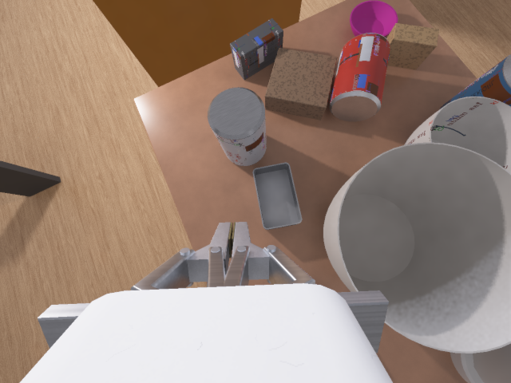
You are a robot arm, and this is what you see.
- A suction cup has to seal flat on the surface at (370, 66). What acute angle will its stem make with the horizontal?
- 87°.
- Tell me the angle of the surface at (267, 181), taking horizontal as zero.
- 0°.
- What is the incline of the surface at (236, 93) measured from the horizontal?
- 0°.
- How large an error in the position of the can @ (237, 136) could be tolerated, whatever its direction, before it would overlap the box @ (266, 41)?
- 9.8 centimeters.
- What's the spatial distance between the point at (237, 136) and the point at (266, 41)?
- 20.7 centimeters.
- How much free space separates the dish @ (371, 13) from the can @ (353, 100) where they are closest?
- 4.6 centimeters.
